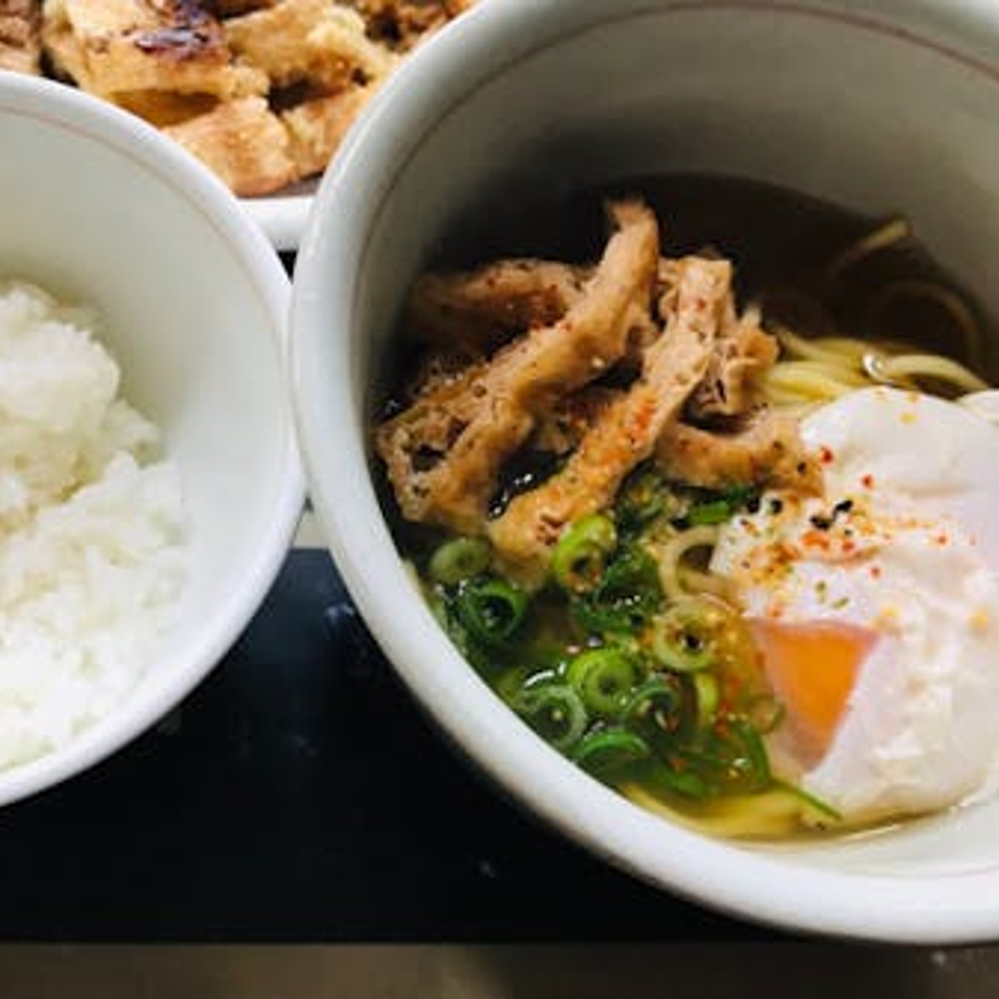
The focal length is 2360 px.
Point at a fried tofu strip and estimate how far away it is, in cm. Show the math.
Location: (514, 389)
Opposite edges: (401, 511), (656, 223)
Size in pixels = √((656 − 401)² + (511 − 223)²) = 385 px
True size ≈ 6.2 cm
Distance from the camera = focal length × true size / size in pixels = 2360 × 6.2 / 385 = 38.0 cm
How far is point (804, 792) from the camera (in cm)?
37.5
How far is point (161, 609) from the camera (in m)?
0.397
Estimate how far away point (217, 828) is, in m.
0.406
